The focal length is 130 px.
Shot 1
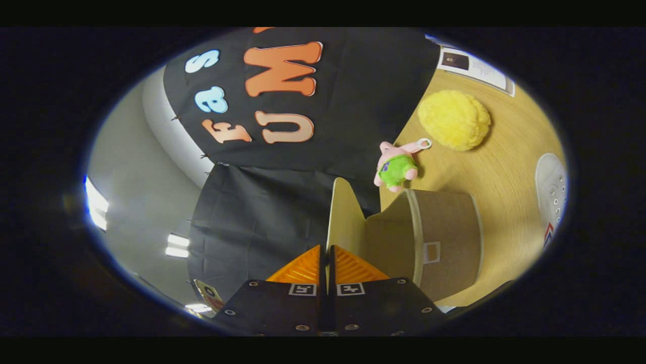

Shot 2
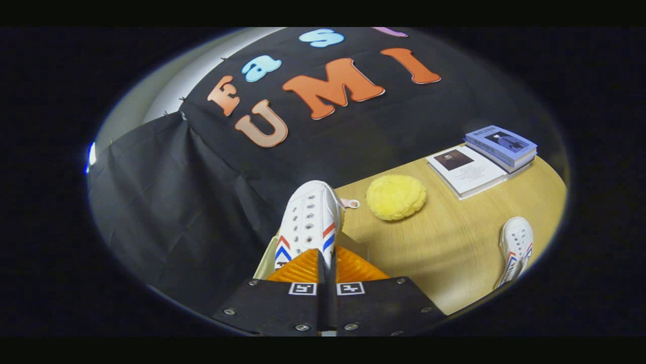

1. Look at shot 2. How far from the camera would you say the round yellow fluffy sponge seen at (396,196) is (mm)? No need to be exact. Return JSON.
{"result_mm": 269}
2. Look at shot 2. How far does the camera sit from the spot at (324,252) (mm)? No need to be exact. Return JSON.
{"result_mm": 116}
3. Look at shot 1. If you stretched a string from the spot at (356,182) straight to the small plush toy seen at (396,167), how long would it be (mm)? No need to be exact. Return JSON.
{"result_mm": 523}
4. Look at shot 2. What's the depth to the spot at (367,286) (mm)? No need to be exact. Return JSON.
{"result_mm": 59}
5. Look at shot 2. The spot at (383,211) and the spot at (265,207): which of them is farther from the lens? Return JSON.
{"result": "spot at (265,207)"}
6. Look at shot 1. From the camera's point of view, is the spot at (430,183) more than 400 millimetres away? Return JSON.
{"result": false}
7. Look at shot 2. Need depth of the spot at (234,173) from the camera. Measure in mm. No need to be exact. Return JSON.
{"result_mm": 725}
